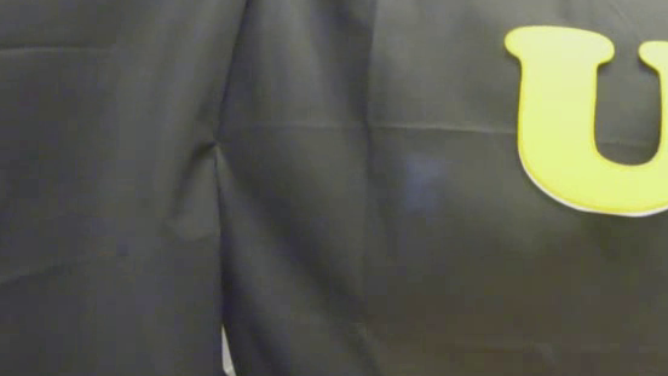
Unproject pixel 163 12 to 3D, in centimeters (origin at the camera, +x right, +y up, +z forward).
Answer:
(-34.2, 37.8, 61.2)

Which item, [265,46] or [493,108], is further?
[265,46]

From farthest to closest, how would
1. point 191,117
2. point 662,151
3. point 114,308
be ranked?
point 191,117 → point 114,308 → point 662,151

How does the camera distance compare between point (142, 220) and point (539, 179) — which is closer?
point (539, 179)

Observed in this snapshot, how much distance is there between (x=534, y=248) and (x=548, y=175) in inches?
5.03

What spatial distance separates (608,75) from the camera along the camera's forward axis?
0.450 metres

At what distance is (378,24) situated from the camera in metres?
0.619

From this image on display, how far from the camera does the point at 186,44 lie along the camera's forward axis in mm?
657

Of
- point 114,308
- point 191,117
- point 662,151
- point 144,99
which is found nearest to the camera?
point 662,151

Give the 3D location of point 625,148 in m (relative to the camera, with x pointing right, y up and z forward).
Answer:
(0.410, 0.082, 0.442)

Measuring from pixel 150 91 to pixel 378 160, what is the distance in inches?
16.96

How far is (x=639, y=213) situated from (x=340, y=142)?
0.488 m

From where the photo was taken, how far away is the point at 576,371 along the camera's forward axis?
48.1 cm

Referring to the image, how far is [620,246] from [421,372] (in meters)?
0.430

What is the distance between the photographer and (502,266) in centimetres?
53.7

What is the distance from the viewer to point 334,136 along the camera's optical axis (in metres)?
0.644

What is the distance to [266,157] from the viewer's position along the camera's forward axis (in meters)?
0.695

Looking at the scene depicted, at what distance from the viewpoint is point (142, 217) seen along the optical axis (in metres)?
0.610

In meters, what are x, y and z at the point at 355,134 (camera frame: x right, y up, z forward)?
(0.032, 0.100, 0.636)

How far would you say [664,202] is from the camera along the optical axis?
15.98 inches

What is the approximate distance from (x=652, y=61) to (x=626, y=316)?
47.0cm

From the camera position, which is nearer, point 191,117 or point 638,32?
point 638,32

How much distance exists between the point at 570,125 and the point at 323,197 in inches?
16.32
